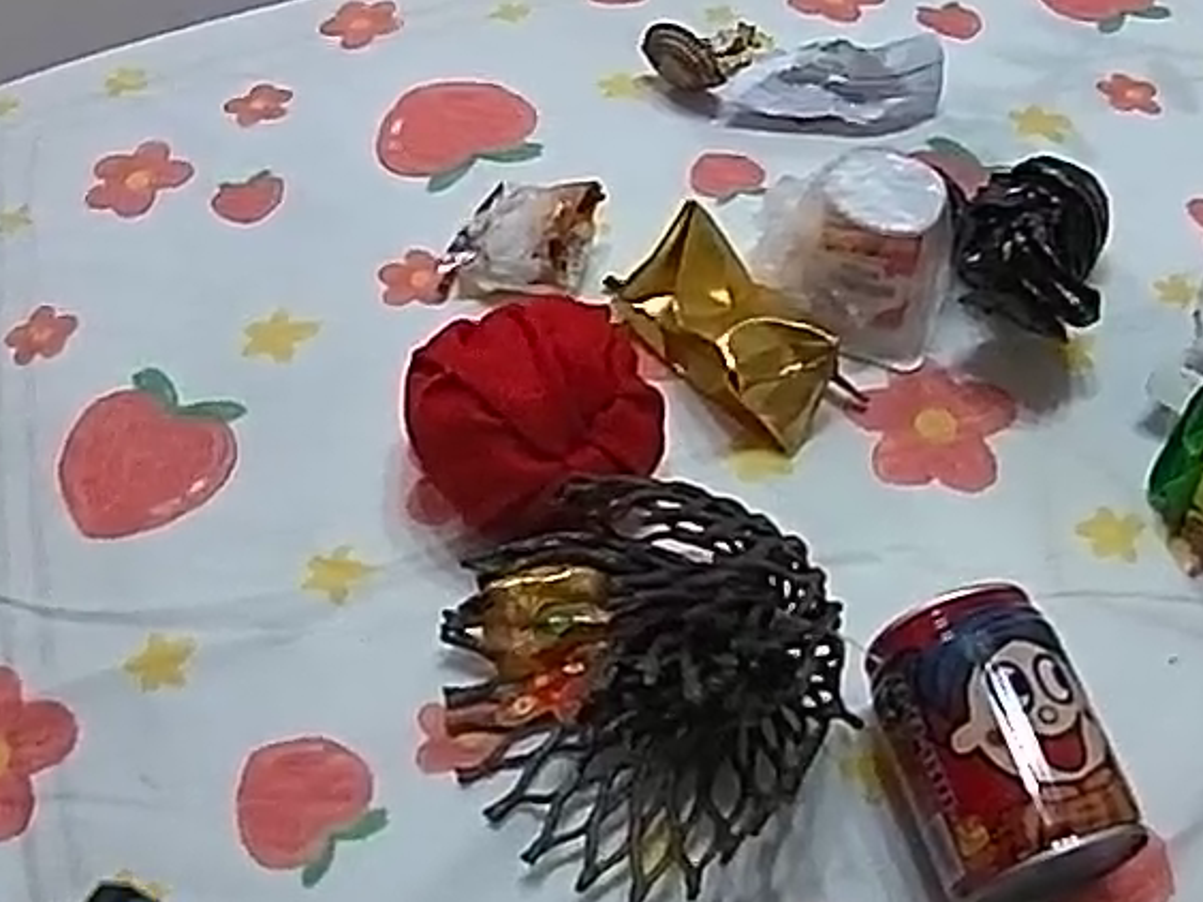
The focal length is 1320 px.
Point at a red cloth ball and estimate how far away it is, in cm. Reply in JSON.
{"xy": [530, 400], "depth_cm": 43.0}
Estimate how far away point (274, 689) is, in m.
0.438
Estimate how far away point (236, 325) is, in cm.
53.1
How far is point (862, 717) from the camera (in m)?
0.441
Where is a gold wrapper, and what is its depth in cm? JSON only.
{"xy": [731, 340], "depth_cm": 47.6}
